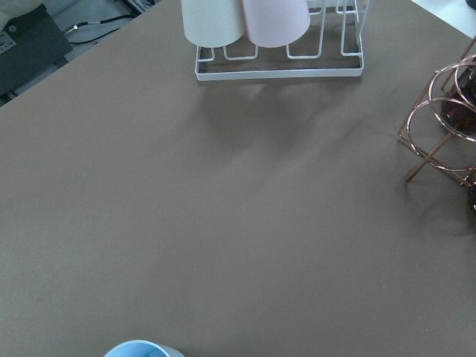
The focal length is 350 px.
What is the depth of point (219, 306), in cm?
36.9
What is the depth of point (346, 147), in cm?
42.7
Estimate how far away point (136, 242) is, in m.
0.407
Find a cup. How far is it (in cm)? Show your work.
Location: (213, 22)
Opposite edges: (183, 23), (243, 23)
Span in pixels = 243 - 183 = 60 px
Physical span ≈ 7.0 cm
Depth = focal length * physical span / span in pixels = 350 * 7.0 / 60 = 40.8 cm
